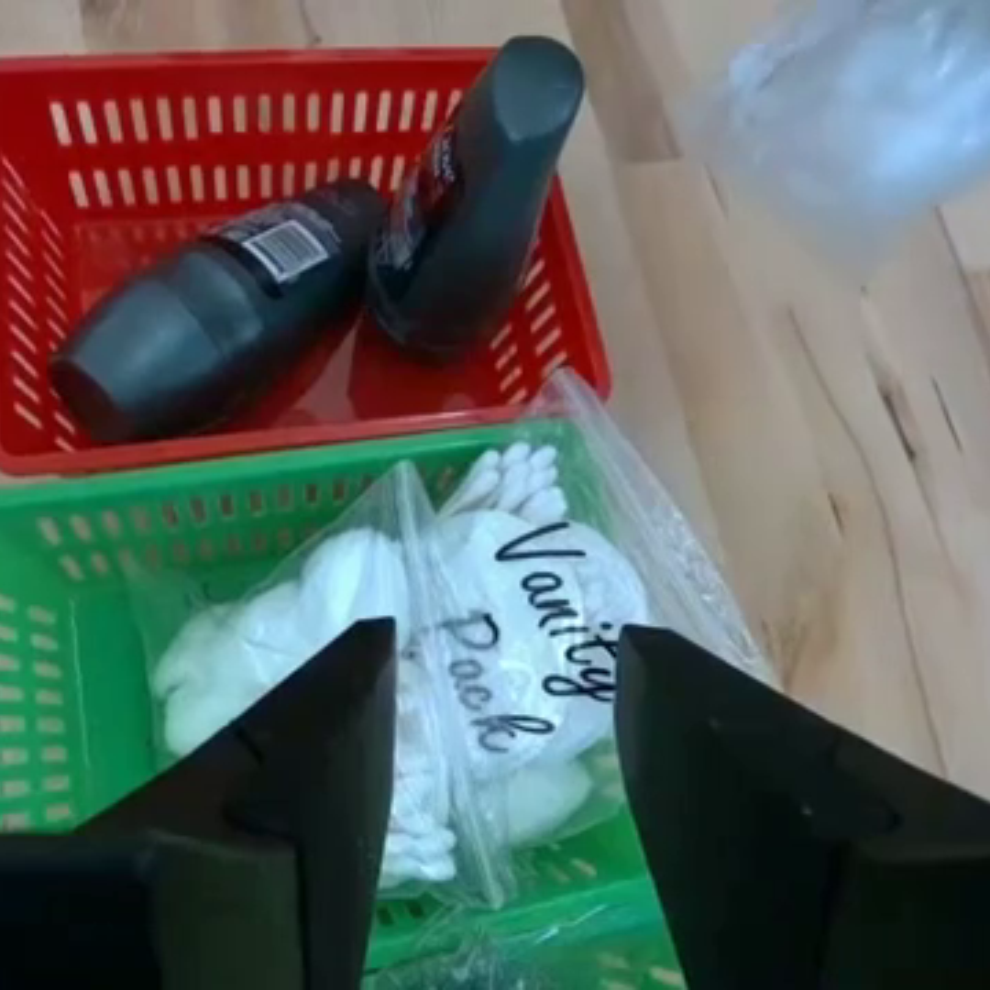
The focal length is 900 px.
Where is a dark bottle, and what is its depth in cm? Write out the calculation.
Pixel: (185, 342)
Edges: (184, 245), (276, 375)
Apparent size = √((276 - 184)² + (375 - 245)²) = 159 px
Real size ≈ 4.2 cm
Depth = focal length · real size / apparent size = 900 · 4.2 / 159 = 23.8 cm
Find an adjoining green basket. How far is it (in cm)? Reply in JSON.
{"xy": [204, 521], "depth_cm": 22.6}
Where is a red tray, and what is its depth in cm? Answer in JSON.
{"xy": [130, 149], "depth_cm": 25.8}
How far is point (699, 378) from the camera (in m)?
0.304
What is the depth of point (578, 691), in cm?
19.2
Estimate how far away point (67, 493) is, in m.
0.201
